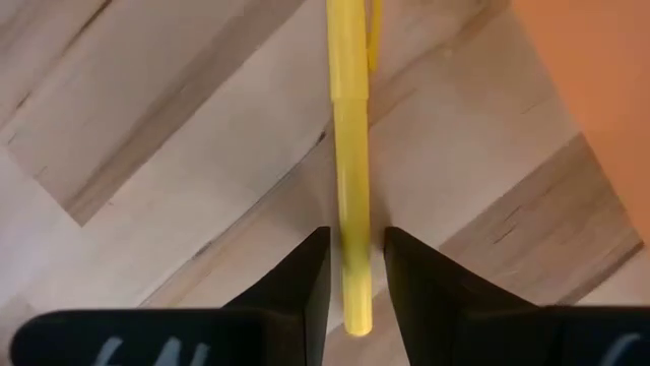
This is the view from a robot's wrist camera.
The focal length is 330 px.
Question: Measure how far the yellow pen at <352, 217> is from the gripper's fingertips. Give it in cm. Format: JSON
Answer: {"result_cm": 1.1}

